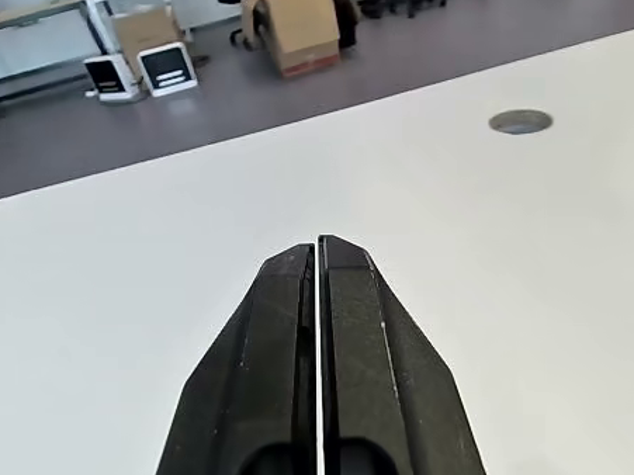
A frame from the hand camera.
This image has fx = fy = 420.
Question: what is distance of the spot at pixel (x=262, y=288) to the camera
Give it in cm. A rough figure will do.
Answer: approx. 7 cm

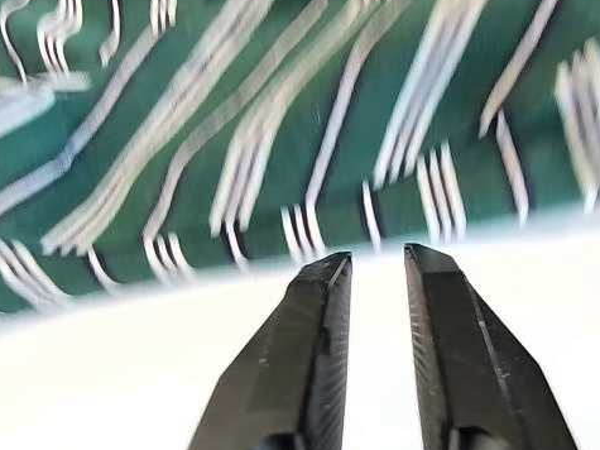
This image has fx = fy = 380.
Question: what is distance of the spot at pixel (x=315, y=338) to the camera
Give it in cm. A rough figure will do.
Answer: approx. 6 cm

